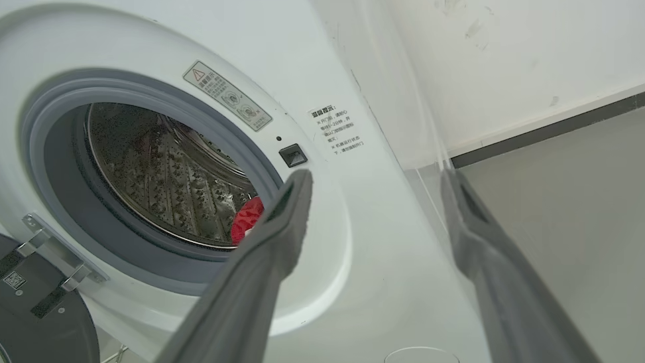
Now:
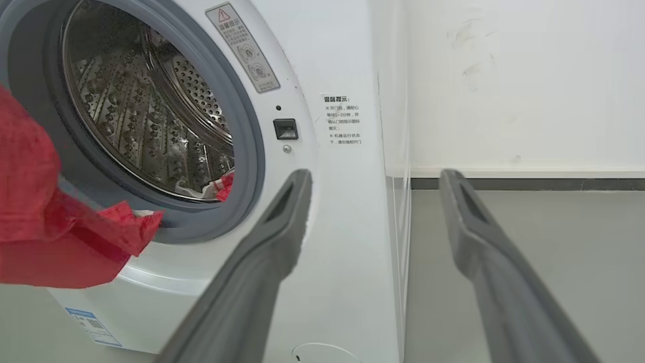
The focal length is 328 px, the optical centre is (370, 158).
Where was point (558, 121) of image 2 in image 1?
[584, 46]
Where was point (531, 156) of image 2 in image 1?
[569, 93]
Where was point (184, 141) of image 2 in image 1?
[229, 196]
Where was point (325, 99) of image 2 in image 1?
[313, 115]
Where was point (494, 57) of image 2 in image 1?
[491, 8]
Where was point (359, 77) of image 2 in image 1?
[336, 82]
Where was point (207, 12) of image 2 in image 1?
[184, 77]
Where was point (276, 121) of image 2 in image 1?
[281, 151]
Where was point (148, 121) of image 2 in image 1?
[193, 189]
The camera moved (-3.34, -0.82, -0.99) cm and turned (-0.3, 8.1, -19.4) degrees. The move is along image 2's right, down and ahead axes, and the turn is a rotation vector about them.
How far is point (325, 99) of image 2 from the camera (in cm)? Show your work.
Match in image 1: (313, 115)
Lens distortion: small
With the camera's turn undone = (313, 115) rotated by (0.3, -8.1, 19.4) degrees = (283, 87)
Shift in x = 283 − 325 = -42 px
Pixels from centre = 283 − 370 = -87 px
Depth = (focal length × move right − pixels from centre × move ahead) / shift = (328 × (-3.34) − (-87) × (-0.99)) / (-42) = (-1095.52 − 86.13) / (-42) = -1181.65 / (-42) = 28.1 cm
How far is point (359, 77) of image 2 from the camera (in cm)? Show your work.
Match in image 1: (336, 82)
Lens distortion: small
With the camera's turn undone = (336, 82) rotated by (0.3, -8.1, 19.4) degrees = (317, 64)
Shift in x = 317 − 359 = -42 px
Pixels from centre = 317 − 370 = -53 px
Depth = (focal length × move right − pixels from centre × move ahead) / shift = (328 × (-3.34) − (-53) × (-0.99)) / (-42) = (-1095.52 − 52.47) / (-42) = -1147.99 / (-42) = 27.3 cm
